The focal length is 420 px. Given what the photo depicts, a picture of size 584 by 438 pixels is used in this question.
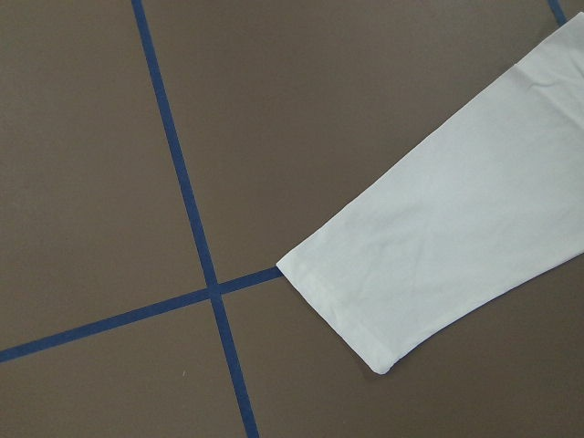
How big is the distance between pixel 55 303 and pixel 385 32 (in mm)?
396

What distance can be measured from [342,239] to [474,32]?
0.800ft

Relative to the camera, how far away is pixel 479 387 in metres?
0.356

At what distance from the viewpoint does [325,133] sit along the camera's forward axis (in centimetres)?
39.7

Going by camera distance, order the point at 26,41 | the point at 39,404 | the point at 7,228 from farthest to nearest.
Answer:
the point at 26,41, the point at 7,228, the point at 39,404

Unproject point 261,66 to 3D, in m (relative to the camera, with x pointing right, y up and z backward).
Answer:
(-0.030, 0.150, -0.410)

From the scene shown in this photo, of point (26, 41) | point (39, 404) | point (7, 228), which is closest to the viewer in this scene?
point (39, 404)

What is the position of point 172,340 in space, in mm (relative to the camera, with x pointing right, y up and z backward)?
(-103, -103, -365)

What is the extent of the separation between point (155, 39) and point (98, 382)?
0.322 m

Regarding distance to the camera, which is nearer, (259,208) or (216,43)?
(259,208)

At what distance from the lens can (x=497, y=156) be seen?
1.283 feet

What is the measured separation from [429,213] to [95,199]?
303 mm

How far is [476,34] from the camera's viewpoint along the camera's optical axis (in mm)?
414

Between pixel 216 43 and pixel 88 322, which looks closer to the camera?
pixel 88 322

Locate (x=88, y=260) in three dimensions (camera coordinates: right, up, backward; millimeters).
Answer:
(-182, -35, -377)

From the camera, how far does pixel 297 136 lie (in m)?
0.397

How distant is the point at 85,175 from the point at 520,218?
0.397 metres

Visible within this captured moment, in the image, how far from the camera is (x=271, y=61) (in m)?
0.411

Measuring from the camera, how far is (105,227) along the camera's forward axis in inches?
15.05

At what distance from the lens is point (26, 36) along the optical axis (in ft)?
1.370

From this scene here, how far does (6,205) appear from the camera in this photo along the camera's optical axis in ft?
1.269

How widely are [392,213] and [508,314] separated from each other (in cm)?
13.1

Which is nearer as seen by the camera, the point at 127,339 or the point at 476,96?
the point at 127,339
